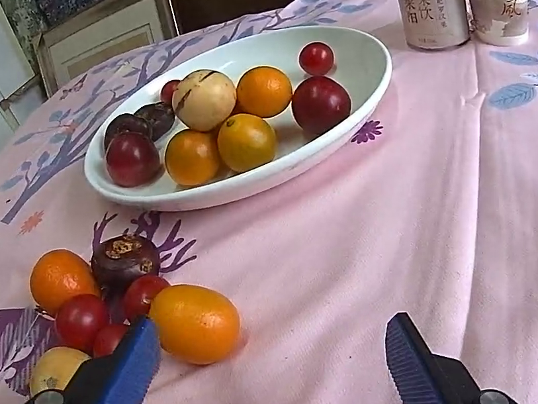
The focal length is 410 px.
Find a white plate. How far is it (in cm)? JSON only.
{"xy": [361, 58], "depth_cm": 30.9}
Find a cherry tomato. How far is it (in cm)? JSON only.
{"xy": [144, 289], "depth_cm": 19.1}
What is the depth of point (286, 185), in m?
0.252
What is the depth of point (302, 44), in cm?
37.1
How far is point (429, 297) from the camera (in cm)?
16.7
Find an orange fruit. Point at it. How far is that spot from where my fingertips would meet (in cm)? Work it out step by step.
Where the fingertips would meet: pixel (276, 328), depth ≈ 12.9 cm
Orange fruit: pixel (199, 327), depth ≈ 16.3 cm
Forward = object depth - fingertip depth = 16.3 - 12.9 = 3.4 cm
Right of the fingertips ≈ -3.2 cm
Down from the fingertips ≈ 1.0 cm
Straight-line distance = √(forward² + right² + down²) = √(3.4² + (-3.2)² + 1.0²) = 4.8 cm
